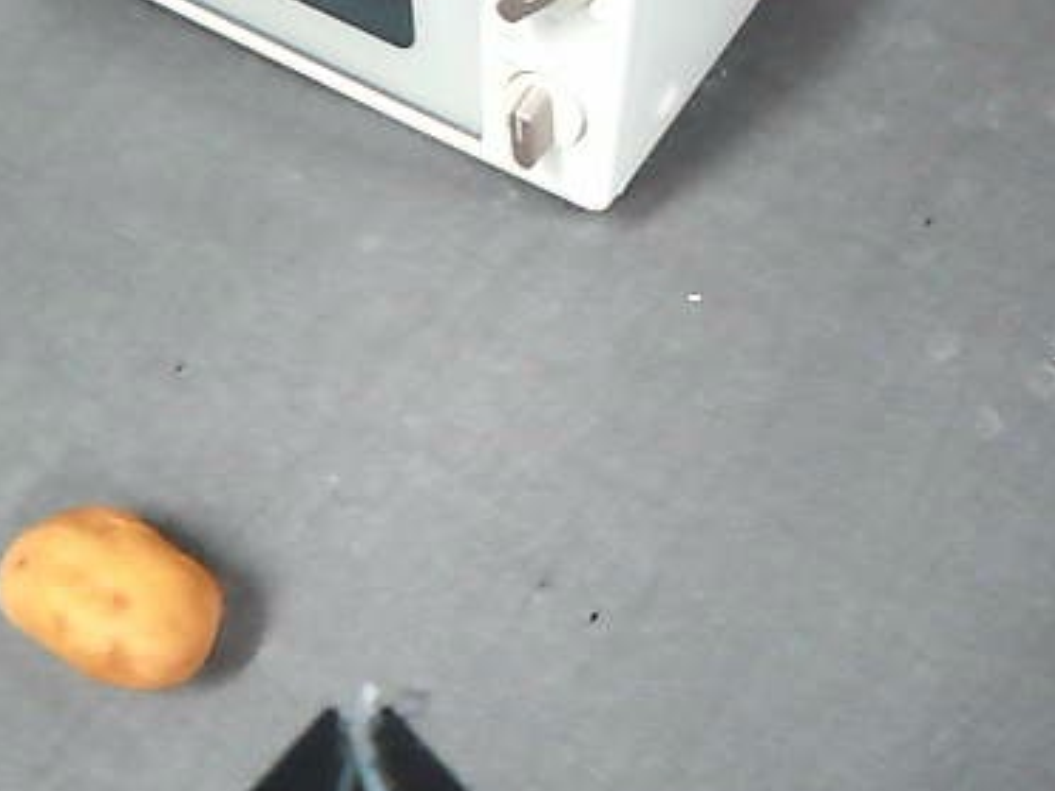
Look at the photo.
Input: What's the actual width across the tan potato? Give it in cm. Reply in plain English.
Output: The tan potato has a width of 5.9 centimetres.
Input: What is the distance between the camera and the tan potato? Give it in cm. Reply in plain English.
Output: The distance from the camera to the tan potato comes out to 47.9 centimetres.
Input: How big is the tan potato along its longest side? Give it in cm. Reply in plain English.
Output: At its longest, the tan potato measures roughly 8.8 centimetres.
